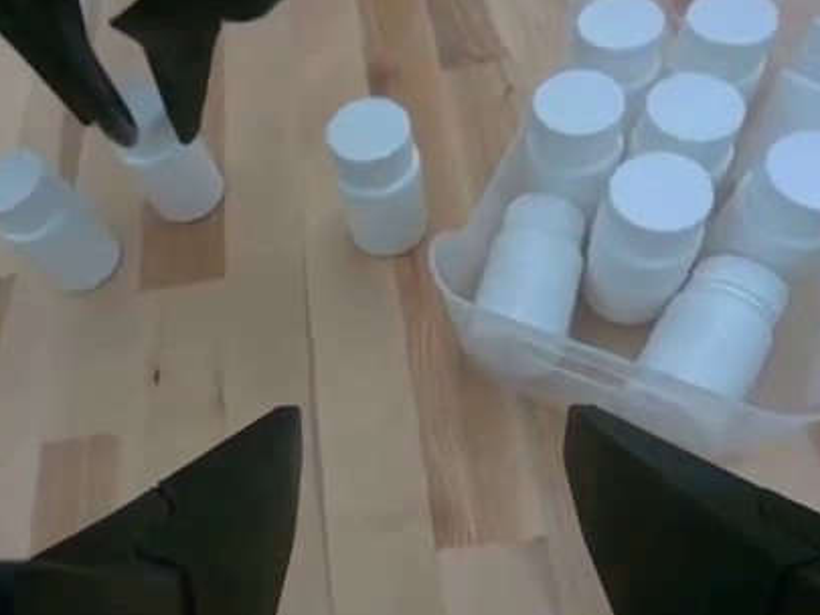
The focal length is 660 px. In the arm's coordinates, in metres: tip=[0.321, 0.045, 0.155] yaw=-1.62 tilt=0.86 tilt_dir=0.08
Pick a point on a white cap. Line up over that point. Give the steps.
White cap: at (367, 132)
Spot straight below the gripper: (462, 569)
Offset right in the image ≈ -0.028 m
Offset up in the image ≈ 0.163 m
Image right, in the arm's axes = (cos(yaw), sin(yaw)) = (cos(-1.62), sin(-1.62)) = (-0.049, -0.999)
Image up, in the arm's axes = (-sin(yaw), cos(yaw)) = (0.999, -0.049)
Move = offset right × image right + offset up × image up = -0.028 × (-0.049, -0.999) + 0.163 × (0.999, -0.049) = (0.164, 0.020) m
Target = tip + move = (0.321, 0.045) + (0.164, 0.020) = (0.485, 0.065) m
Length of the move = √(0.164² + 0.020²) = 0.165 m
Lined up before the move (within 0.02 m)? 0.165 ≥ 0.02, so no
